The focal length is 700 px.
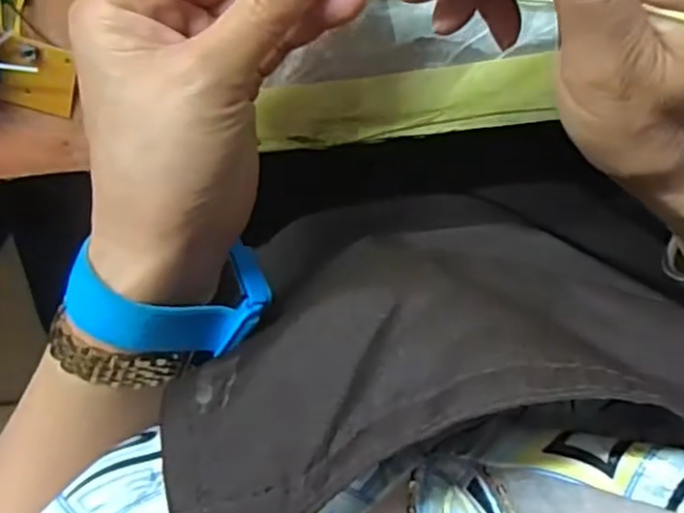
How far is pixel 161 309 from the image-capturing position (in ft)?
0.772

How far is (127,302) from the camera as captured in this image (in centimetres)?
23.0

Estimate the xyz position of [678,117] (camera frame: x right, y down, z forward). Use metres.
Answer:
(0.094, -0.040, 0.190)

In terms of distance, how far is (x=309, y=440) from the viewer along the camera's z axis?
0.184m

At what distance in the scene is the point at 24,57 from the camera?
0.296 meters

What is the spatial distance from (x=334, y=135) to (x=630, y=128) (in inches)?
5.66

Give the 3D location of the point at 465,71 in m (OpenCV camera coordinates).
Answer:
(0.054, -0.081, 0.291)

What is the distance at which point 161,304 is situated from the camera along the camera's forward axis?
23.4cm

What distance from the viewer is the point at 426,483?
20.1 cm

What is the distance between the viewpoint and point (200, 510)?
0.187 meters

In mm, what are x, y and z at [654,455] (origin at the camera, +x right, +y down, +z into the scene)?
(79, 48, 183)

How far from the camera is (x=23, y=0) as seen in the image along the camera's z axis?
296mm

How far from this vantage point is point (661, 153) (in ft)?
0.657
